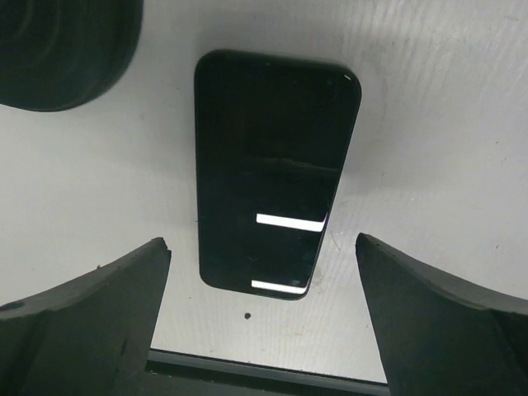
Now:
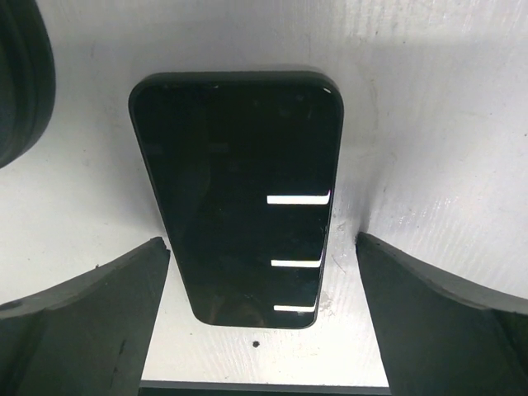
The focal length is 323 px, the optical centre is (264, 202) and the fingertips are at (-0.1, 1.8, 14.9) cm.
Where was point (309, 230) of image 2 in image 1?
[317, 200]
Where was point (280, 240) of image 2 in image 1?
[289, 205]
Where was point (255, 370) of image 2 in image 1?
[240, 346]
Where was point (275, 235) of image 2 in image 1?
[287, 200]
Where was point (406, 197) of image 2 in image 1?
[398, 184]
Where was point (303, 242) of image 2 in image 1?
[309, 210]
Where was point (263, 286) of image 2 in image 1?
[267, 248]
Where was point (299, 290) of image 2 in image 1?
[298, 259]
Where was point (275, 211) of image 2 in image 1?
[291, 178]
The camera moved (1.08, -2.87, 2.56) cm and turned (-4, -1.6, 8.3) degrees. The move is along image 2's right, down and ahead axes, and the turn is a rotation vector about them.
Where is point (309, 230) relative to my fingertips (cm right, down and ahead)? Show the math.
In image 1: (317, 200)
Lens distortion: small
Without the rotation = (317, 200) rotated by (4, 1.6, -8.3) degrees = (324, 169)
Disparity in y = 169 - 230 = -61 px
Pixels from centre = 169 - 202 = -33 px
Depth = (focal length * move down - pixels from centre * move ahead) / disparity = (323 * (-2.87) - (-33) * 2.56) / (-61) = (-927.01 - (-84.48)) / (-61) = -842.53 / (-61) = 13.8 cm
Right of the camera = (x - centre x) * depth / focal length = (309 - 264) * 13.8 / 323 = 1.9 cm
Down from the camera = (y - centre y) * depth / focal length = (230 - 202) * 13.8 / 323 = 1.2 cm
From the fingertips = (right, down, depth) - fingertips = (1.9, 1.2, 13.8) - (-0.1, 1.8, 14.9) = (2.0, -0.6, -1.1) cm
Between the fingers? maybe
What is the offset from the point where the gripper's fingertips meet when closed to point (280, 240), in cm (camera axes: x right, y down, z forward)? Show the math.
In image 1: (289, 205)
Lens distortion: small
Without the rotation = (289, 205) rotated by (4, 1.6, -8.3) degrees = (297, 178)
Disparity in y = 178 - 240 = -62 px
Pixels from centre = 178 - 202 = -24 px
Depth = (focal length * move down - pixels from centre * move ahead) / disparity = (323 * (-2.87) - (-24) * 2.56) / (-62) = (-927.01 - (-61.44)) / (-62) = -865.57 / (-62) = 14.0 cm
Right of the camera = (x - centre x) * depth / focal length = (280 - 264) * 14.0 / 323 = 0.7 cm
Down from the camera = (y - centre y) * depth / focal length = (240 - 202) * 14.0 / 323 = 1.6 cm
From the fingertips = (right, down, depth) - fingertips = (0.7, 1.6, 14.0) - (-0.1, 1.8, 14.9) = (0.8, -0.2, -0.9) cm
Between the fingers? yes
